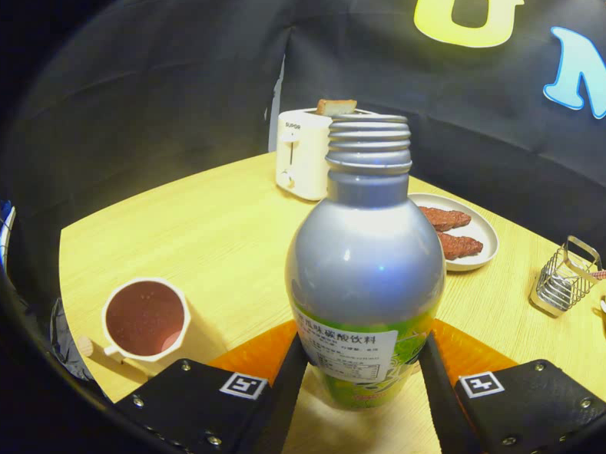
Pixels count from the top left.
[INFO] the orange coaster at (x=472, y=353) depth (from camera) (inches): 3.2
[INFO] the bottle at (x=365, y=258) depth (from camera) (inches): 2.9
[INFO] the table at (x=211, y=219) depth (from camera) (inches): 17.4
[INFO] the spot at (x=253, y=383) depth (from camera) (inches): 3.0
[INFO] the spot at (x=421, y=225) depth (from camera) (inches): 3.1
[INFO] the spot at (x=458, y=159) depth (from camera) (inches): 21.5
